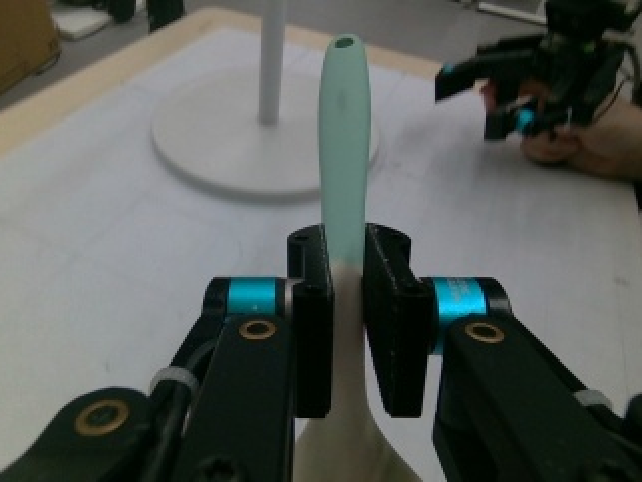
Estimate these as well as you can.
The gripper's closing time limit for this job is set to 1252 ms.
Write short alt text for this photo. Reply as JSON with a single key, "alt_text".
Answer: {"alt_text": "Black gripper jaws holding a utensil with a mint-green handle above a white tabletop"}
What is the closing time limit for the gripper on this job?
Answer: The gripper's closing time limit is 1252 ms.
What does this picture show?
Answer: A black gripper with blue metallic parts holds a utensil with a pale green handle over a white table, with a round white base and pole behind it and a hand with a similar black device at the upper right.
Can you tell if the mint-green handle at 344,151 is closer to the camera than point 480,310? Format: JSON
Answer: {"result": false}
